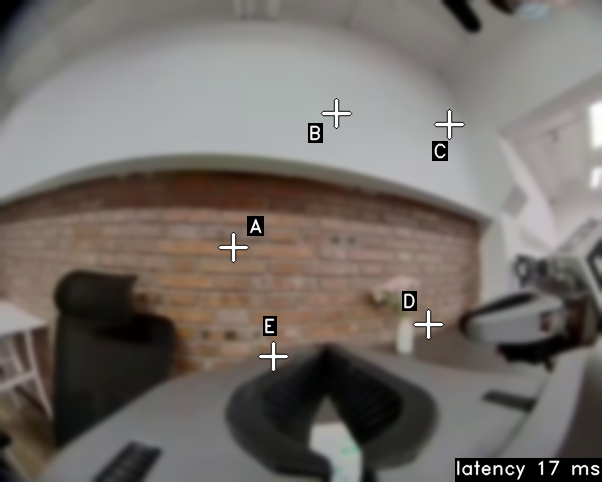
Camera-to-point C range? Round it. about 33 in
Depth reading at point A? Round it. about 24 in
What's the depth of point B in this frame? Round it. about 25 in
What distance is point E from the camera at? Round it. about 3 in
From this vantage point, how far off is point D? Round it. about 26 in
